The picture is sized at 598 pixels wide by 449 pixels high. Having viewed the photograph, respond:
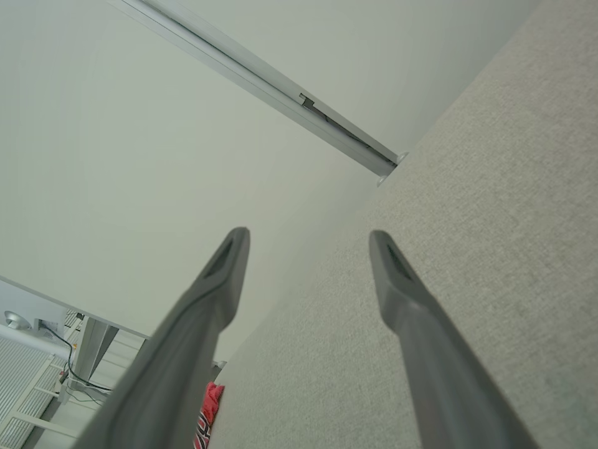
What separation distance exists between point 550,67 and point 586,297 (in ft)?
0.648

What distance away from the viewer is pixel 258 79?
61.2cm

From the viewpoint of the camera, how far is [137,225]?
84.1cm

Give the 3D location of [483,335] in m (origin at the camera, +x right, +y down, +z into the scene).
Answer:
(0.108, 0.065, 0.172)

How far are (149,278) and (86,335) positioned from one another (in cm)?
54.7

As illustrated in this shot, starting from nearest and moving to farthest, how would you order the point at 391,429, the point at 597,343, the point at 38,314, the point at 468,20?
the point at 597,343
the point at 391,429
the point at 468,20
the point at 38,314

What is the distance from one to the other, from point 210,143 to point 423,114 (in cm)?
46.6

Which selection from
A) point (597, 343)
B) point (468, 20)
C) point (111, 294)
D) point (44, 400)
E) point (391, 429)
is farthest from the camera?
point (44, 400)

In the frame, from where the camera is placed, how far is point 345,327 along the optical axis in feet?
0.981

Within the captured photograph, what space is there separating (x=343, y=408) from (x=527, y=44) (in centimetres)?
37.5

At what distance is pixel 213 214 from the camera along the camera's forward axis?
2.620 feet

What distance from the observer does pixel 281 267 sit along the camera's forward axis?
0.884m

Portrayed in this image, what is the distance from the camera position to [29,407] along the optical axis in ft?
7.232

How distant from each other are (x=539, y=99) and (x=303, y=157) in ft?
1.656

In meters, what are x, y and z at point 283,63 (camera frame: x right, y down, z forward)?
(-0.030, -0.312, 0.583)

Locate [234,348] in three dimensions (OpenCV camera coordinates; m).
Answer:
(-0.240, 0.463, 1.143)

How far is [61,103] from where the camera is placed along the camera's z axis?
669 mm

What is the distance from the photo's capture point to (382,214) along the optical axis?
355mm

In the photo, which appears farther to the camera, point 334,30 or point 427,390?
point 334,30

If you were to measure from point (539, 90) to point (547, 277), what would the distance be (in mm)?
163

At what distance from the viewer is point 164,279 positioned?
952mm

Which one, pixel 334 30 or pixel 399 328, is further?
pixel 334 30

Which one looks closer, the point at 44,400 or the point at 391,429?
the point at 391,429
